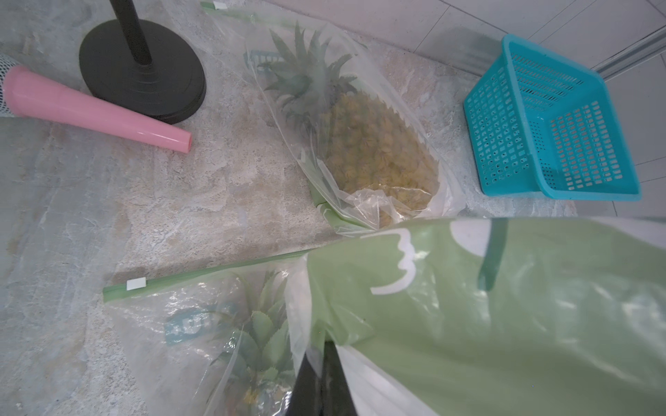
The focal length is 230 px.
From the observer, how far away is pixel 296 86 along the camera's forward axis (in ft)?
0.851

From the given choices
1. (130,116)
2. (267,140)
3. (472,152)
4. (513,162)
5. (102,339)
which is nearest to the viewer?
(102,339)

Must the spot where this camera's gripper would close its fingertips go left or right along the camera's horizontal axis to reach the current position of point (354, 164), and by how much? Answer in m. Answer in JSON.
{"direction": "right", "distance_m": 0.030}

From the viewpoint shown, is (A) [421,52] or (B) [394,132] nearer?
(B) [394,132]

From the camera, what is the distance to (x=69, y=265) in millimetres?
201

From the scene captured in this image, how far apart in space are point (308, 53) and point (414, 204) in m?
0.197

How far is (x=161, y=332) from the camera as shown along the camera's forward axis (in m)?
0.213

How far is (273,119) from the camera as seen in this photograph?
0.299 meters

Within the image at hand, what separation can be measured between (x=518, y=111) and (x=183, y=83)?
0.453 metres

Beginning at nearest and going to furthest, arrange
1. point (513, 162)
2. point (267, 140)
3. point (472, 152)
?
point (267, 140), point (513, 162), point (472, 152)

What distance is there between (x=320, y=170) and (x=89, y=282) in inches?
8.92

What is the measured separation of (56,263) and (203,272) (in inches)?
4.53

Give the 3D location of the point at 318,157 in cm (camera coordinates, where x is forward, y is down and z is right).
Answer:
(23.5, -5.7, -0.6)

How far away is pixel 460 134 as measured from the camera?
443 millimetres

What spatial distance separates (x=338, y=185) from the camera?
0.223 m

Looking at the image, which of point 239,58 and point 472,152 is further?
point 472,152

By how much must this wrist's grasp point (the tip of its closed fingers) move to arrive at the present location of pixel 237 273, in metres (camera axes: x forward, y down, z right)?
(0.150, 0.004, -0.091)

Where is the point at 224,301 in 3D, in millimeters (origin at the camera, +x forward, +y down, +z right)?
(238, 80, -101)

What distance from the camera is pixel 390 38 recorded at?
433 mm

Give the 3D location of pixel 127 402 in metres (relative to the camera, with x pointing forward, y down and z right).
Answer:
(0.199, 0.148, -0.169)

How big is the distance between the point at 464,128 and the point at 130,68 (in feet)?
1.696

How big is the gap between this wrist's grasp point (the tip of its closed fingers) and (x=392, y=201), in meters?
0.157

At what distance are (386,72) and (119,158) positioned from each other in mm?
396

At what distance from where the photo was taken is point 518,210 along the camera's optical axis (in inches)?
18.26

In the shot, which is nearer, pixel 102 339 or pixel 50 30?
pixel 102 339

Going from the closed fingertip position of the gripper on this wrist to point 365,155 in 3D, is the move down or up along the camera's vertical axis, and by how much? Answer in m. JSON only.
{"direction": "up", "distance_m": 0.108}

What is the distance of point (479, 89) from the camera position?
421 millimetres
